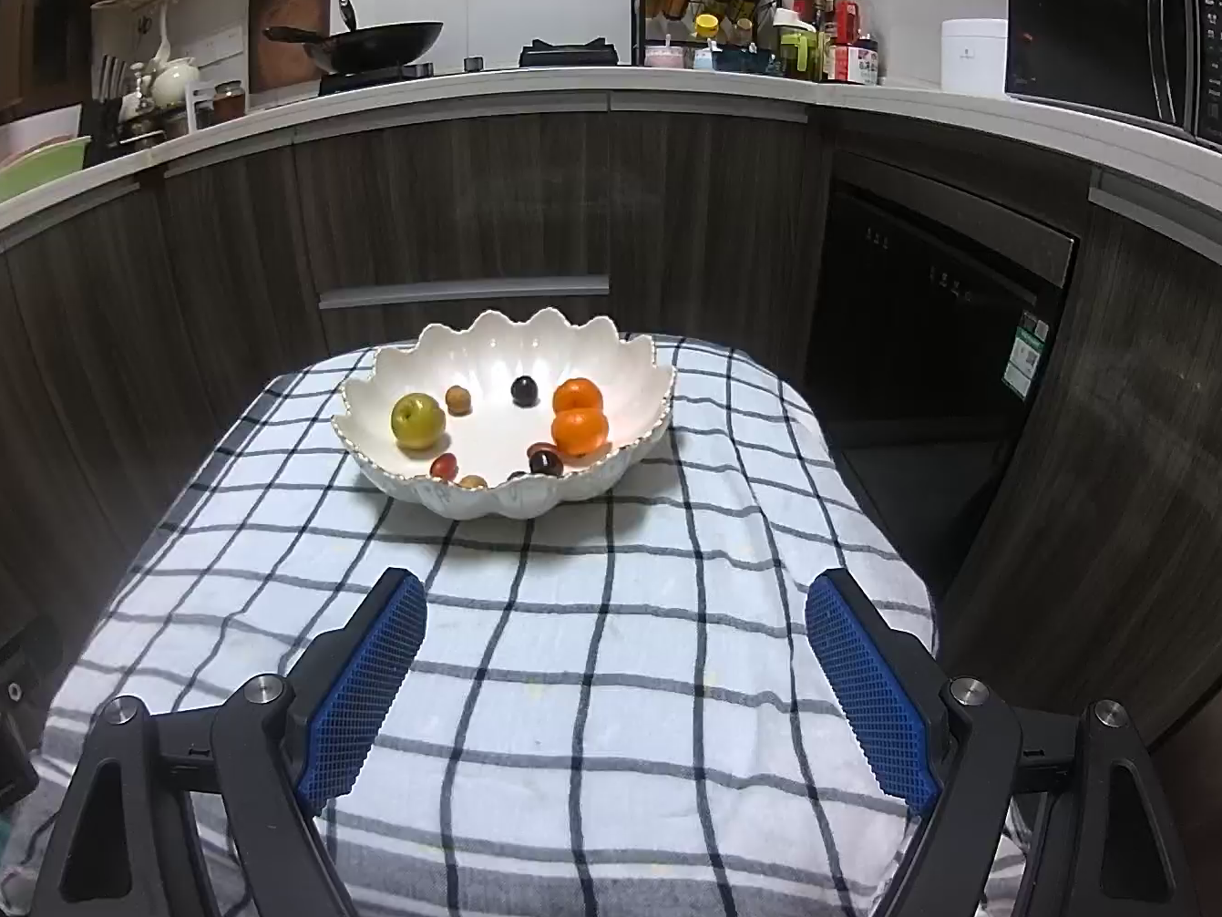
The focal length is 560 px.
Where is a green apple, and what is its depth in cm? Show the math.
Pixel: (417, 418)
Edge pixels: (418, 393), (418, 449)
Span in pixels = 449 - 393 = 56 px
True span: about 4.8 cm
Depth = focal length * true span / span in pixels = 560 * 4.8 / 56 = 48.0 cm
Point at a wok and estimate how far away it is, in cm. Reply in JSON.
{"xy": [372, 48], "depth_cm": 92.2}
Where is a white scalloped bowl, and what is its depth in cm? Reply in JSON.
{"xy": [483, 357], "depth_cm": 56.2}
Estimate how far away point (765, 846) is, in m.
0.194
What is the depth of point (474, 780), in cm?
23.4
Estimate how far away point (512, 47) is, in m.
1.235
